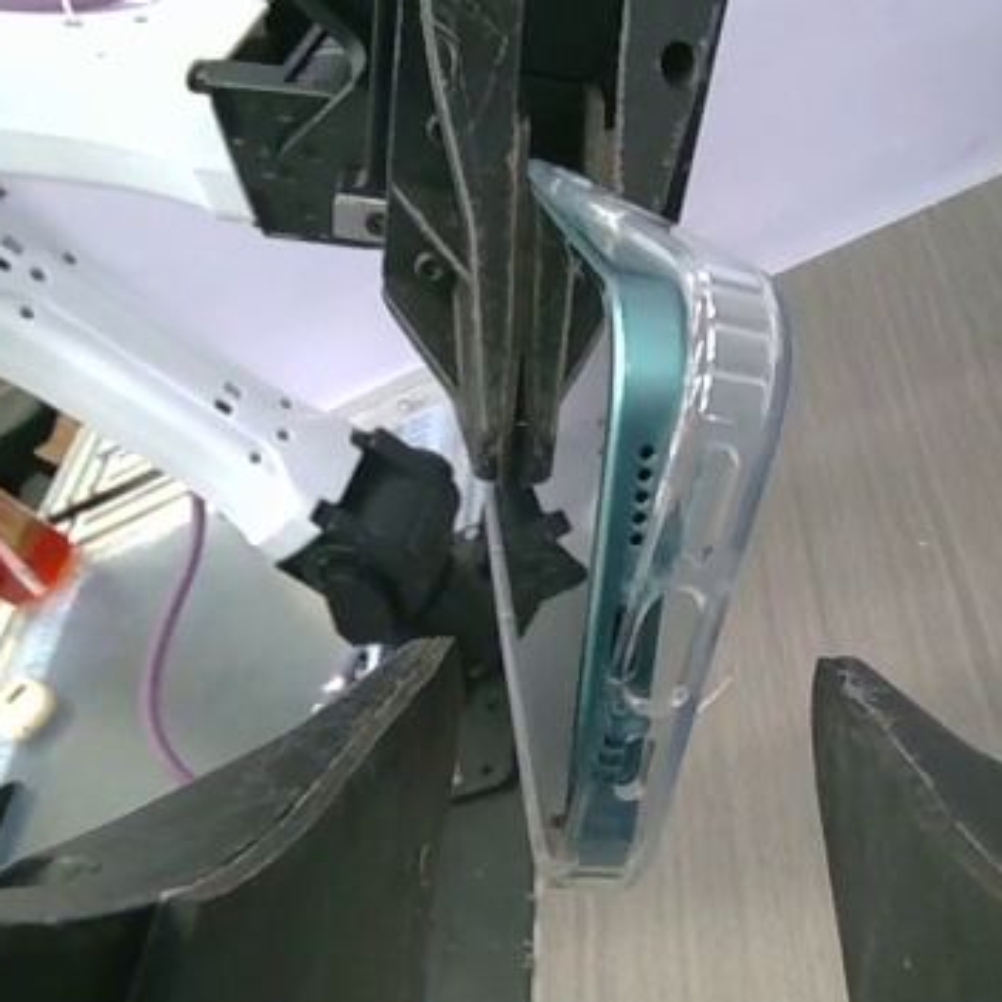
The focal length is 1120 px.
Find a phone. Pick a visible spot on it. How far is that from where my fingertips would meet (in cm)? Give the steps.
Where the fingertips would meet: at (630, 678), depth ≈ 14.9 cm
Phone: at (676, 401), depth ≈ 10.6 cm
Ahead = object depth − fingertip depth = 10.6 − 14.9 = -4.3 cm
Right of the fingertips ≈ 0.5 cm
Down from the fingertips ≈ -3.1 cm
Distance = √(ahead² + right² + down²) = √((-4.3)² + 0.5² + (-3.1)²) = 5.3 cm
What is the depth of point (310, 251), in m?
0.807
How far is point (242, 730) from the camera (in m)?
0.706
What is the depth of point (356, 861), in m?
0.102
